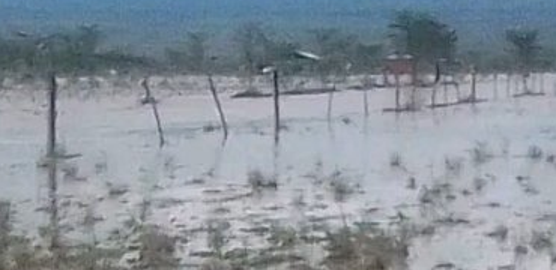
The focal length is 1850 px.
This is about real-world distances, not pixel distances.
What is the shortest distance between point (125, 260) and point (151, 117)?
3311 centimetres

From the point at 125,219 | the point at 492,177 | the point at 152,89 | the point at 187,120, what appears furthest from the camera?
the point at 152,89

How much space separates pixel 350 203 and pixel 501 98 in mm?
40703

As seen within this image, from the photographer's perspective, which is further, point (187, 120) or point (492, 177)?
point (187, 120)

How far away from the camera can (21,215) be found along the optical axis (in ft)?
78.9

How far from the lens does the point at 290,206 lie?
2523 centimetres

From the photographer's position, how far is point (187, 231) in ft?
72.6

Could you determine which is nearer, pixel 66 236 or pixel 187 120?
pixel 66 236

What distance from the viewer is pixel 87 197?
26598 millimetres

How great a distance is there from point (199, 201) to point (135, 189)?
2315 millimetres

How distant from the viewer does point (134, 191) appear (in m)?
27.9

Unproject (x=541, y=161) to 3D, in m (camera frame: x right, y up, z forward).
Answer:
(4.70, -0.47, 33.25)

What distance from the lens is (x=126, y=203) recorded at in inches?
1016

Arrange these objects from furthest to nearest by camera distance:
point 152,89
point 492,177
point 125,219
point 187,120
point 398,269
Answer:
point 152,89 → point 187,120 → point 492,177 → point 125,219 → point 398,269

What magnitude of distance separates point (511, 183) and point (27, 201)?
7.65 metres

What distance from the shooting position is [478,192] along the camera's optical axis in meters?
27.1

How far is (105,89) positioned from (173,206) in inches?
1943

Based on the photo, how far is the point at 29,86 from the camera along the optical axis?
245 ft

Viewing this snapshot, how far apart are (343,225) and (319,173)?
8.89m

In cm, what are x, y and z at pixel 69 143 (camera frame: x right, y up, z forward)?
(-449, -18, 3973)

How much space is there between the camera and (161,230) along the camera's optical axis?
72.5 feet

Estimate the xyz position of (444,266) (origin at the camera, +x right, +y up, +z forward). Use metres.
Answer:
(1.68, -1.33, 18.86)

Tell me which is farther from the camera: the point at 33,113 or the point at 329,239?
the point at 33,113
